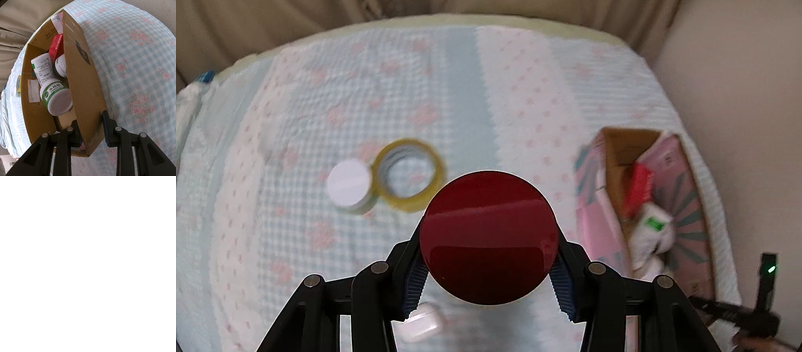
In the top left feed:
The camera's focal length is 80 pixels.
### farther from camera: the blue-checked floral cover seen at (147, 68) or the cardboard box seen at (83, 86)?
blue-checked floral cover

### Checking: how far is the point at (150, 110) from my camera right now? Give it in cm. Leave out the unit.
13.9

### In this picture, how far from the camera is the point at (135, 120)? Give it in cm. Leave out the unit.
15.1

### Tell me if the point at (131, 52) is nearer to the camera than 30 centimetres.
Yes.

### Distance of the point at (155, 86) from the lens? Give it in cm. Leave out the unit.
14.1

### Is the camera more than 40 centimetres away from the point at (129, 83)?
No.

